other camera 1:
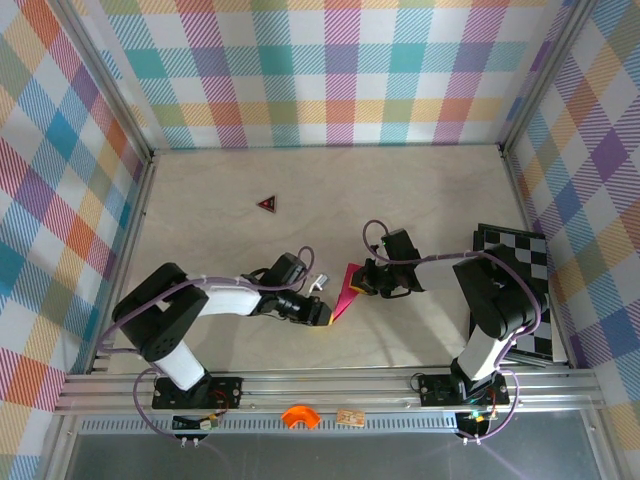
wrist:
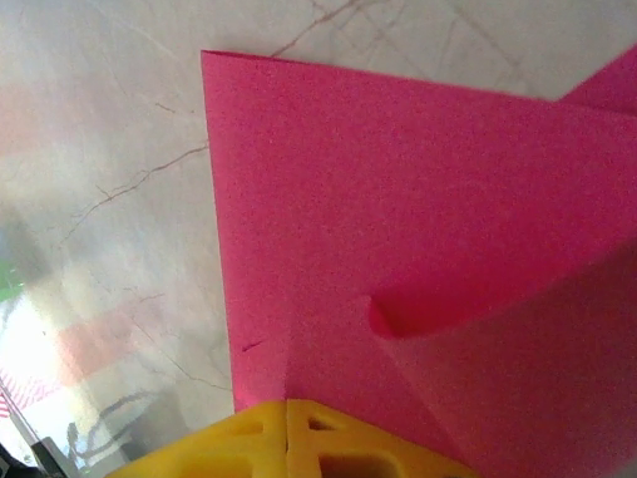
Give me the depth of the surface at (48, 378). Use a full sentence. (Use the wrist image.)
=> The range from the camera to the surface at (48, 378) is 29.7 cm.
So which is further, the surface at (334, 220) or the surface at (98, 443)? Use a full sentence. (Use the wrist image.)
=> Measured from the camera, the farther of the surface at (334, 220) and the surface at (98, 443) is the surface at (98, 443).
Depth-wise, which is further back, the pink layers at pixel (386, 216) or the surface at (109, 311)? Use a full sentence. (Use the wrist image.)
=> Of the pink layers at pixel (386, 216) and the surface at (109, 311), the one sitting further away is the surface at (109, 311).
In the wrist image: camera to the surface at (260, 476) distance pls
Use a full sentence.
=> The camera sees the surface at (260, 476) at a depth of 6.5 cm.
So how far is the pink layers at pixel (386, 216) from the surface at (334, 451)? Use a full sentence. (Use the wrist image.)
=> The estimated distance from the surface at (334, 451) to the pink layers at pixel (386, 216) is 3.6 cm.
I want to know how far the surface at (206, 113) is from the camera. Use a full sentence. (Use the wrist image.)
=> The photo places the surface at (206, 113) at a depth of 7.8 cm.
